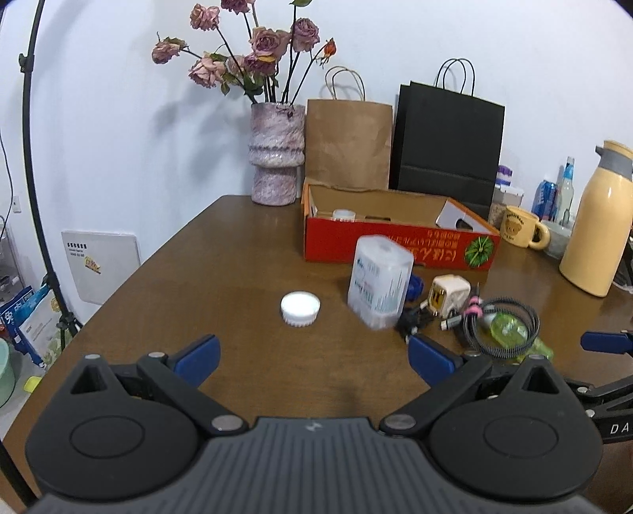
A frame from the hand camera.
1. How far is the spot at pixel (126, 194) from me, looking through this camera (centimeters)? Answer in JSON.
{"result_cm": 79.3}
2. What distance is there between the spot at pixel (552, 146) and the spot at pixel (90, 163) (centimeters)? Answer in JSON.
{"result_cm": 150.7}
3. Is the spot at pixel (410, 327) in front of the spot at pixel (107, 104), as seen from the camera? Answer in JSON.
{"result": true}
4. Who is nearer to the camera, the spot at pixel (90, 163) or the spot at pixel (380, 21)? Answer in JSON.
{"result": "spot at pixel (380, 21)"}
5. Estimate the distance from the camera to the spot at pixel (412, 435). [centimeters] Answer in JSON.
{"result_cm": 5.6}
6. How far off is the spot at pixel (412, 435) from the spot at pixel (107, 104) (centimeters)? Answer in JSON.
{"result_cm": 104.8}
